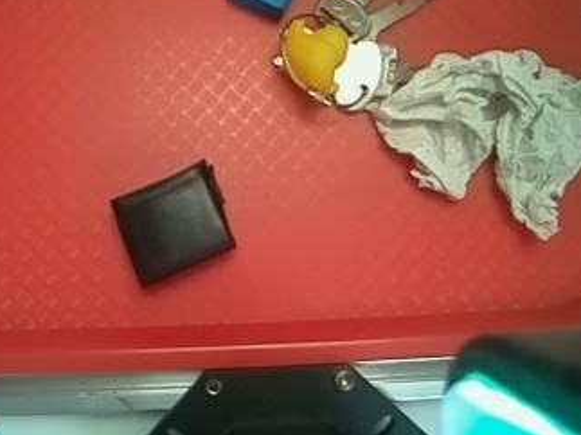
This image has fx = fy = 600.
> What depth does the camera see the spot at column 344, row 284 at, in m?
Around 0.287 m.
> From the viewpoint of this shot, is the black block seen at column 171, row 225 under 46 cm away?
Yes.
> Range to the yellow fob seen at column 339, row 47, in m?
Around 0.272 m.
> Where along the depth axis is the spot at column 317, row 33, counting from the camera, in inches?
Around 10.6 in.
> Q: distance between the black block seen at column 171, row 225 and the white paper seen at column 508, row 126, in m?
Around 0.160 m.
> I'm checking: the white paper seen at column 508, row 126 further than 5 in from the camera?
Yes.
